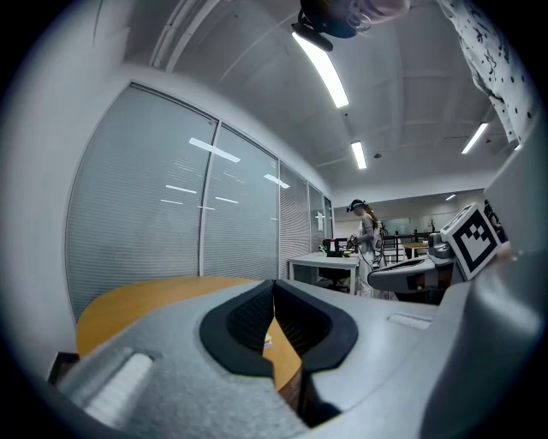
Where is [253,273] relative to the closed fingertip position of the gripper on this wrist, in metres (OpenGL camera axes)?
(-0.241, -0.614, -1.344)

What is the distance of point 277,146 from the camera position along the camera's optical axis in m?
2.166

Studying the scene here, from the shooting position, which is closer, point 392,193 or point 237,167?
point 237,167

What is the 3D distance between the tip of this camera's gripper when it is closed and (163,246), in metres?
1.095

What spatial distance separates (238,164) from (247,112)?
3.273ft

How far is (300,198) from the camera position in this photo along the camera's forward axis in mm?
2577

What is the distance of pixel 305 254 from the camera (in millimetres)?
2478

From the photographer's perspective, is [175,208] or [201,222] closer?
[175,208]

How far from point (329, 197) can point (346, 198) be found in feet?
2.302

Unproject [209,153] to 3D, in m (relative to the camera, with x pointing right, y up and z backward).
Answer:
(-0.653, 0.647, -1.156)

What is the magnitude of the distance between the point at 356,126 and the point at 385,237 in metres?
2.831

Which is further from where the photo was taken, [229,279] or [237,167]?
[237,167]

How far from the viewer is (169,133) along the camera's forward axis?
0.834 meters

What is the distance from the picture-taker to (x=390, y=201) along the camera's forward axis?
135.52 inches

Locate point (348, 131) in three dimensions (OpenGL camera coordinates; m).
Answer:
(1.940, 2.229, -2.705)

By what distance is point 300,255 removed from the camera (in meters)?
2.330

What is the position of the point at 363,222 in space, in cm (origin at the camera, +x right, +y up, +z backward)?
(129.5, -7.6, -163.0)

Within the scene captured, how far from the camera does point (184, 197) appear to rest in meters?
0.956

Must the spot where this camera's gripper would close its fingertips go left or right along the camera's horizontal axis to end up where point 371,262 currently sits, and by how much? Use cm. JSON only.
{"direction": "right", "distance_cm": 134.3}

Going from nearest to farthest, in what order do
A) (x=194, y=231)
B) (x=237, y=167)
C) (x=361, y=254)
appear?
(x=194, y=231) → (x=237, y=167) → (x=361, y=254)

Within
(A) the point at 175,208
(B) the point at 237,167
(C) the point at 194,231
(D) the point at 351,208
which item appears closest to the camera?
(A) the point at 175,208

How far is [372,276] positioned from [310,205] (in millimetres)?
2876

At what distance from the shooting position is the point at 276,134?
2.206m

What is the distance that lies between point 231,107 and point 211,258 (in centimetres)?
191.2

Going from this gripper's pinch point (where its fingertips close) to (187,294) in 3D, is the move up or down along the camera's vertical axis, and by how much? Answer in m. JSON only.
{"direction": "down", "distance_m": 0.367}

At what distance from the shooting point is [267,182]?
5.994 ft

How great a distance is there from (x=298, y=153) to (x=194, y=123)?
2.305 meters
